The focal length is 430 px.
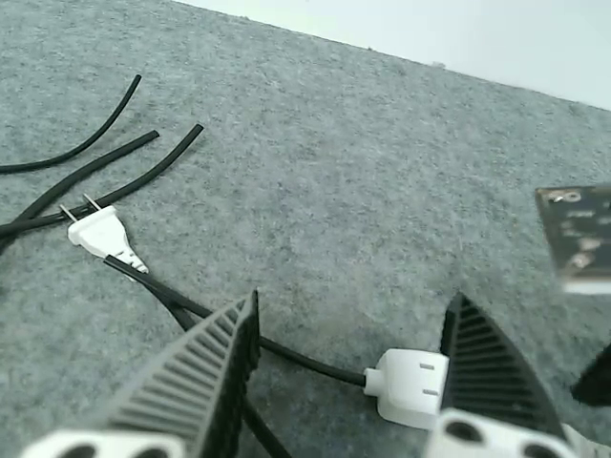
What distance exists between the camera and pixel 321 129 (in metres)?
0.269

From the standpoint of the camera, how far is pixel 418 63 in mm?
354

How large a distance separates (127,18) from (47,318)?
0.209 m

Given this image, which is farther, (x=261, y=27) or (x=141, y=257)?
(x=261, y=27)

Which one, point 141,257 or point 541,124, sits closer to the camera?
point 141,257

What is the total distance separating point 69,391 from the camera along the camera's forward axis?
0.151 m

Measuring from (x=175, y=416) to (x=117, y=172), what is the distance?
0.158 m

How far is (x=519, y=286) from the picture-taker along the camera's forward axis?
0.769 feet

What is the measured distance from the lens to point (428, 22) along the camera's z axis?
354 millimetres

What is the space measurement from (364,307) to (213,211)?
0.283ft

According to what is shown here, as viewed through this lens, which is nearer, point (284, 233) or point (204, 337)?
point (204, 337)

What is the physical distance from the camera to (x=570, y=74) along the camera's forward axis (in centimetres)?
37.2

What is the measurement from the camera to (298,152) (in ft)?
0.823

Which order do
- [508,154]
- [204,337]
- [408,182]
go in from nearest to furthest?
[204,337], [408,182], [508,154]

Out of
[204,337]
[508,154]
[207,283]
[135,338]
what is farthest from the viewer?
[508,154]

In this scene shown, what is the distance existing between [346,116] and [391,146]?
3.6cm

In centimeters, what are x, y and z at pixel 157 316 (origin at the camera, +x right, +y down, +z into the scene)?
(-5.9, 3.4, 17.4)

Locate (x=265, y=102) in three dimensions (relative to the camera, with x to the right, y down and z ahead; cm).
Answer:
(-2.4, -8.0, 27.0)

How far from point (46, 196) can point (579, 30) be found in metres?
0.398

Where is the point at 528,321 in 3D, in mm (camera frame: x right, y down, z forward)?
(116, 46, 223)

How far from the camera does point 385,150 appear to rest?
0.893 ft

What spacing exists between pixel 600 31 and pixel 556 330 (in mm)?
268

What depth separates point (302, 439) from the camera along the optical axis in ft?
0.530
